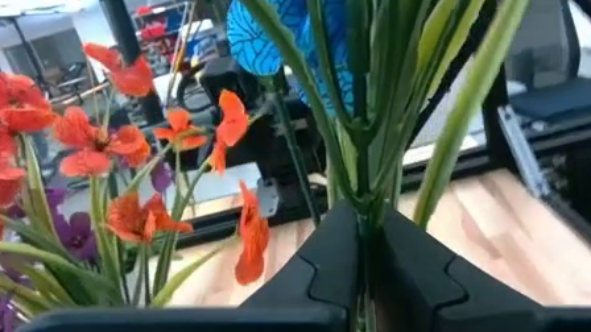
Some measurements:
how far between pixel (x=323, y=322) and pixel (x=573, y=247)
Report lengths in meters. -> 0.588 meters
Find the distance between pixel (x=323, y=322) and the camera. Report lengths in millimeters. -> 35 millimeters
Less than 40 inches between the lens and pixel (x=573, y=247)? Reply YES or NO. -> YES
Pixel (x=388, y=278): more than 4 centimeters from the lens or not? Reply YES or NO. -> YES
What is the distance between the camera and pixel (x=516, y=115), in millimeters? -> 657 millimeters
